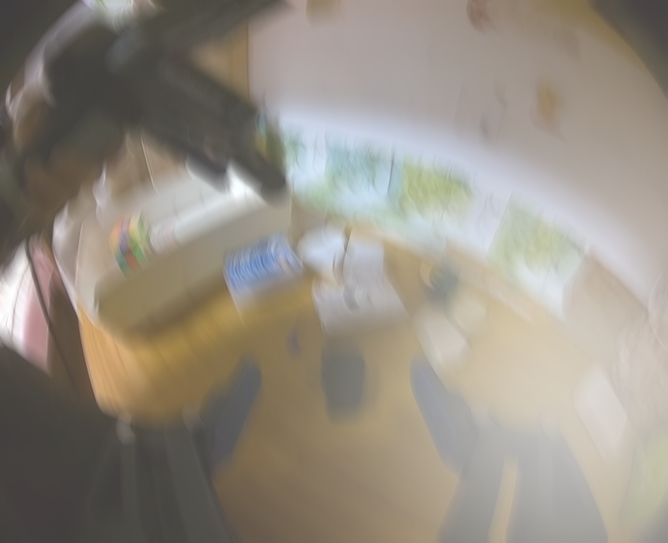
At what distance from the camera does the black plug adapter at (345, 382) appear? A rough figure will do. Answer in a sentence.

The depth is 20 centimetres.

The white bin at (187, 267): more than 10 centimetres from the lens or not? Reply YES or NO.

YES.

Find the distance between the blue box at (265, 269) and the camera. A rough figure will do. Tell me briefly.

Estimated at 27 centimetres.

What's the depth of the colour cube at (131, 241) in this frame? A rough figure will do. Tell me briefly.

Approximately 29 centimetres.

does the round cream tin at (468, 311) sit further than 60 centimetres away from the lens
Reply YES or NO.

NO.

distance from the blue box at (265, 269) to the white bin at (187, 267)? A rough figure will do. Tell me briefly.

About 9 centimetres.

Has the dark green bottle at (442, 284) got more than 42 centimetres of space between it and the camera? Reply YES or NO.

NO.

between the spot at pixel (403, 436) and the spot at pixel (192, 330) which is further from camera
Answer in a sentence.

The spot at pixel (192, 330) lies farther out.

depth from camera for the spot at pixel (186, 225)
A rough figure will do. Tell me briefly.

40 centimetres.

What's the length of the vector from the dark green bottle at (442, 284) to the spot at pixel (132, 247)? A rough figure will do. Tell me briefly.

Straight line: 43 centimetres.

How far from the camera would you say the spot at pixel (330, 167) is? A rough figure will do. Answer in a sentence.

The camera is 49 centimetres from the spot at pixel (330, 167).

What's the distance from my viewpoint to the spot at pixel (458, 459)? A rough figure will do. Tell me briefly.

Maybe 6 centimetres.

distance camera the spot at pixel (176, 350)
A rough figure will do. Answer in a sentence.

It's about 23 centimetres away.

